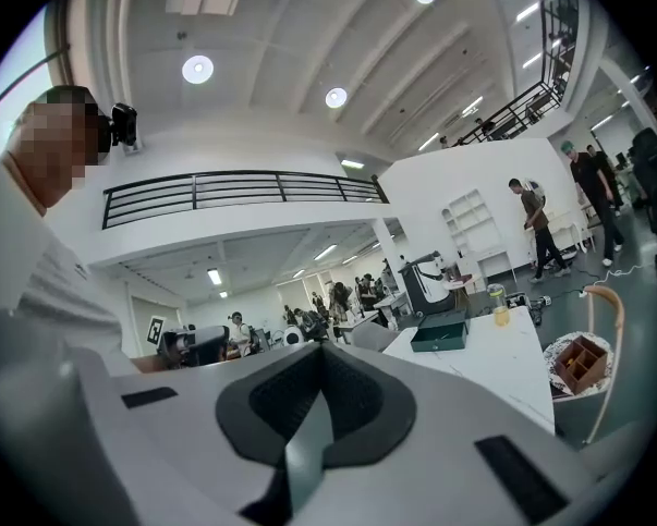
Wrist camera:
The spot at pixel (199, 316) appears at a camera distance of 4.79 m.
Measured from the camera, the spot at pixel (294, 240) is 3.67 m away.
Between the spot at pixel (292, 178) and the spot at pixel (291, 241), the more distant from the lens is the spot at pixel (291, 241).
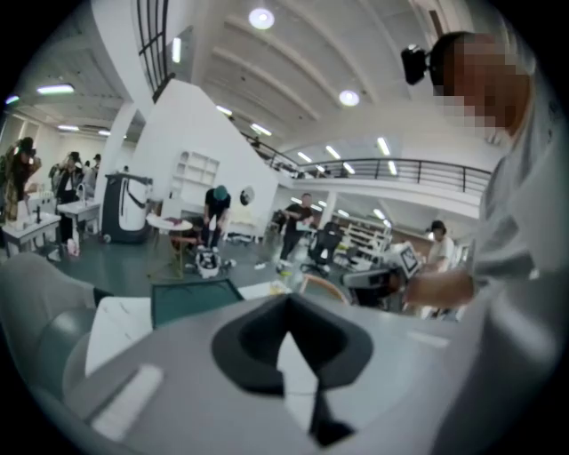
The spot at pixel (231, 346) appears at a camera distance of 0.05 m.
Measured from the camera, the spot at pixel (311, 256) is 2.53 m away.
Between the spot at pixel (276, 119) and the spot at pixel (204, 195), the more distant from the lens is the spot at pixel (276, 119).
